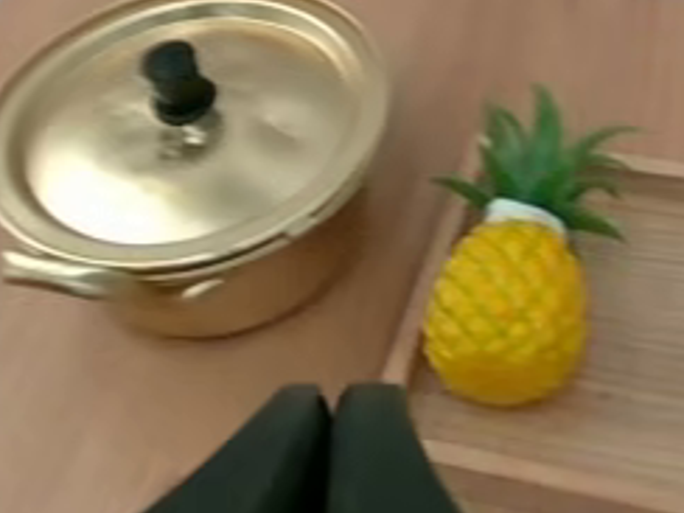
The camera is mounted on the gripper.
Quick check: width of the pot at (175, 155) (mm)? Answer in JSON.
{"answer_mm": 177}
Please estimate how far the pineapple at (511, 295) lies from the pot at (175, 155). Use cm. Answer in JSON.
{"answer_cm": 15.1}
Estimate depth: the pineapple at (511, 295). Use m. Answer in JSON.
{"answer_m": 0.386}
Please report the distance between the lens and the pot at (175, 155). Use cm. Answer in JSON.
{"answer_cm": 43.8}
